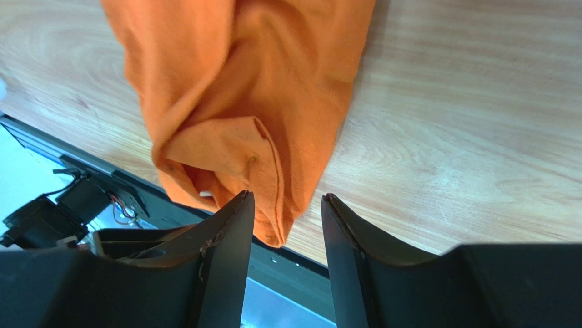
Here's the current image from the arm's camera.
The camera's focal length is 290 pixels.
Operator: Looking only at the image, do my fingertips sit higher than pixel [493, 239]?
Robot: yes
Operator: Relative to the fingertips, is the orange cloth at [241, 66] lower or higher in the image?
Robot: higher
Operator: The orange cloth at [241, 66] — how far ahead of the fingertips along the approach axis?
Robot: approximately 5.5 centimetres
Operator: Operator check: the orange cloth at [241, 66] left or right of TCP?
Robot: left
